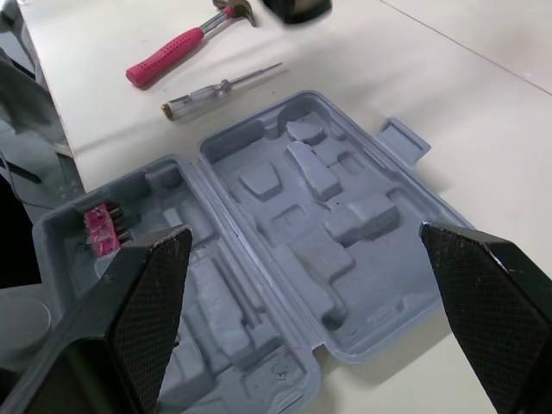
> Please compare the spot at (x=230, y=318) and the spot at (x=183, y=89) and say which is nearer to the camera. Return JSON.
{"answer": "spot at (x=230, y=318)"}
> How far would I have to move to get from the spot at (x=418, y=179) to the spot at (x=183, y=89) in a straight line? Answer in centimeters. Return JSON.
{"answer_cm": 24.7}
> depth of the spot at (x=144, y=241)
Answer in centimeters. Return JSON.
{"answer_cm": 8.2}
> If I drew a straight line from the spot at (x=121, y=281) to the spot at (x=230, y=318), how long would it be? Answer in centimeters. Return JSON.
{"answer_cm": 13.9}
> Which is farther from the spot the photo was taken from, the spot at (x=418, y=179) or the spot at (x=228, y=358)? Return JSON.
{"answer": "spot at (x=418, y=179)"}
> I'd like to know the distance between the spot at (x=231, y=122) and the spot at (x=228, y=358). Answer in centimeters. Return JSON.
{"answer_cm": 20.6}
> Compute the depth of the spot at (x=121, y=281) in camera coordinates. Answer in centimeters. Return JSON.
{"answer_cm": 6.5}
